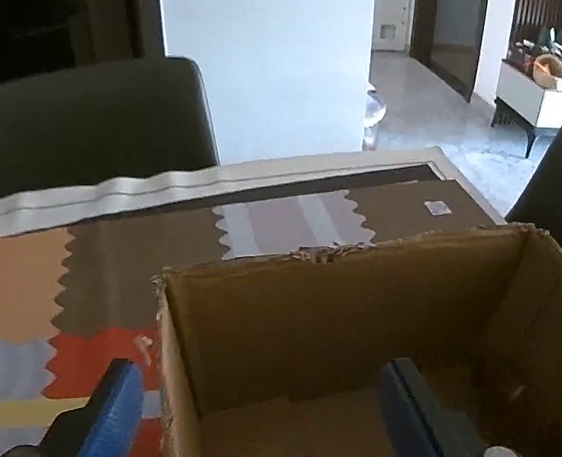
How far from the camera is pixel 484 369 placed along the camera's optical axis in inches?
12.99

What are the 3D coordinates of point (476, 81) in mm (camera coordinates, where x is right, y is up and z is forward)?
(1173, 884, 2548)

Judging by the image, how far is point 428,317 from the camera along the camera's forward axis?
0.298 meters

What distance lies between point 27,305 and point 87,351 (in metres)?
0.095

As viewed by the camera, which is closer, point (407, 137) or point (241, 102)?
point (241, 102)

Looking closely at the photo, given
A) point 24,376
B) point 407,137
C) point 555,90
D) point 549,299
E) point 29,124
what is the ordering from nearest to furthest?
point 549,299 → point 24,376 → point 29,124 → point 555,90 → point 407,137

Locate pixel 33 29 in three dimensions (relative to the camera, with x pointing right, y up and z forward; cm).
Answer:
(-147.0, 121.7, 236.4)

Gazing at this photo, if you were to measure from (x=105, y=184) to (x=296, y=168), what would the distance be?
0.247 meters

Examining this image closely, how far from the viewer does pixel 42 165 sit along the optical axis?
636 millimetres

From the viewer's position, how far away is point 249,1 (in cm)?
117.1

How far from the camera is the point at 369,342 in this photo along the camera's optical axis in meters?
0.301

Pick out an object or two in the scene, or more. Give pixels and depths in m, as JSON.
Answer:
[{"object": "open cardboard box", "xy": [328, 316], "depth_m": 0.275}]

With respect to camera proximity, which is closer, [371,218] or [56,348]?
[56,348]

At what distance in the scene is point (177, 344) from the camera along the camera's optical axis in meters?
0.249

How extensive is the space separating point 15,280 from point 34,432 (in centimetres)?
18.9

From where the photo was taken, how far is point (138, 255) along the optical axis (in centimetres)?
46.8

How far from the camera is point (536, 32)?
2126 millimetres

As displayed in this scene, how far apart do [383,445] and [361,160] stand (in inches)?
16.01
